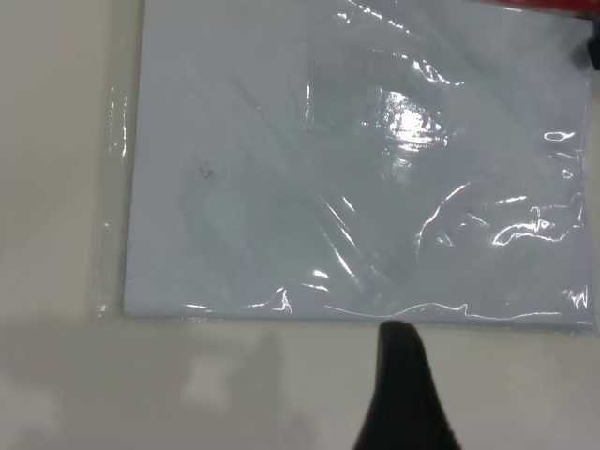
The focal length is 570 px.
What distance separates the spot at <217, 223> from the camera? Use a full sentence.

Judging by eye, the spot at <217, 223> is 32.7 cm from the camera.

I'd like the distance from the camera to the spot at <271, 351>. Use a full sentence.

The spot at <271, 351> has a depth from the camera of 32.2 cm.

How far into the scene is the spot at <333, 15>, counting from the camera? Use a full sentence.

The camera's distance to the spot at <333, 15> comes out to 37.1 cm.

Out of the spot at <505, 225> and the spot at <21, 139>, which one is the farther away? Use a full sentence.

Comparing the spot at <21, 139> and the spot at <505, 225>, the more distant object is the spot at <505, 225>.

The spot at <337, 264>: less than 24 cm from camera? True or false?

False.

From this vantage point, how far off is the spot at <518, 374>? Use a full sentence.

The spot at <518, 374> appears at a camera distance of 36.2 cm.

